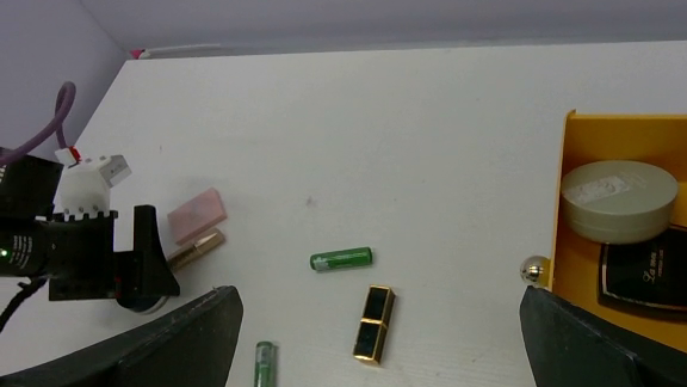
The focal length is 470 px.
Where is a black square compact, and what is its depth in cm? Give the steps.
Location: (653, 274)
Edge pixels: (651, 311), (657, 236)
Size in the image = √((657 − 651)² + (311 − 236)²) = 75 px
Real size ≈ 5.3 cm
Distance = focal length × real size ÷ size in the image = 470 × 5.3 ÷ 75 = 33.2 cm
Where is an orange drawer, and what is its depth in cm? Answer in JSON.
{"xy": [644, 135], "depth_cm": 32.5}
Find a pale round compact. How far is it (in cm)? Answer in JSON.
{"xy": [619, 198], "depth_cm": 31.8}
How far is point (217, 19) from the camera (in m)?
0.754
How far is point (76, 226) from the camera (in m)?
0.465
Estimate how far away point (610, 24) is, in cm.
57.9
